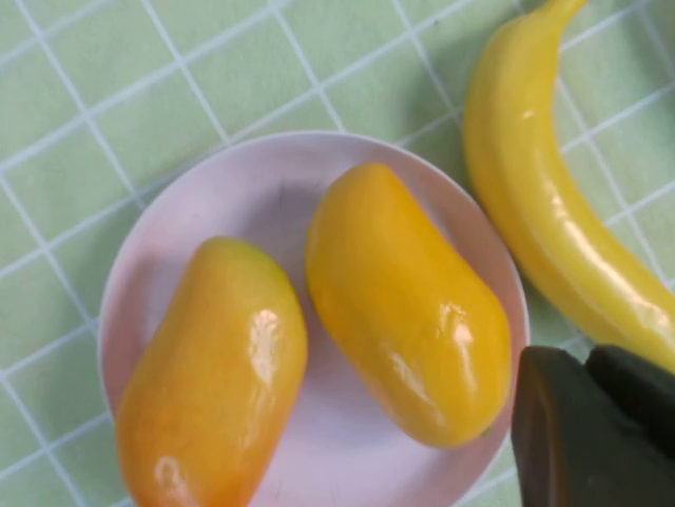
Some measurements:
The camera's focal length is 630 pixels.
How far back from the lens is pixel x=47, y=185? No need to be exact. Roughly 29 cm from the viewpoint.
How far back from the lens is pixel x=140, y=191? No need to be exact. Roughly 29 cm from the viewpoint.
How far back from the lens is pixel x=330, y=351? No need to be exact. Roughly 29 cm from the viewpoint.
How far back from the lens is pixel x=632, y=120? No need to be exact. Roughly 29 cm from the viewpoint.
How far back from the lens is pixel x=112, y=491? No need to be exact. Roughly 30 cm from the viewpoint.
How far back from the lens is pixel x=641, y=423? No need to be exact. Roughly 9 cm from the viewpoint.
